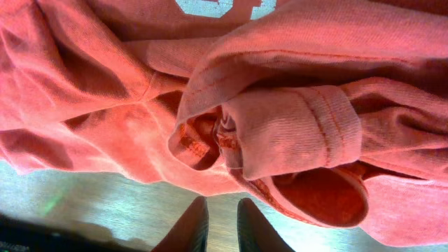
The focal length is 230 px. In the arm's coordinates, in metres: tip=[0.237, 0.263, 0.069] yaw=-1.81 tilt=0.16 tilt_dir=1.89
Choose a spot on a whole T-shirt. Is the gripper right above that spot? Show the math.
Whole T-shirt: pixel (269, 98)
Where the gripper would land: (237, 121)
Error right in the picture: about 0.016 m
Error up in the picture: about 0.044 m
Picture right, in the arm's axes = (cos(yaw), sin(yaw)) = (cos(-1.81), sin(-1.81)) = (-0.237, -0.972)
Picture up, in the arm's axes = (-sin(yaw), cos(yaw)) = (0.972, -0.237)
Move = error right * picture right + error up * picture up = 0.016 * (-0.237, -0.972) + 0.044 * (0.972, -0.237) = (0.039, -0.026) m
Target = tip + move = (0.237, 0.263) + (0.039, -0.026) = (0.276, 0.237) m
Length of the move = sqrt(0.039^2 + (-0.026)^2) = 0.047 m
Lined up (within 0.02 m)? 0.047 >= 0.02, so no
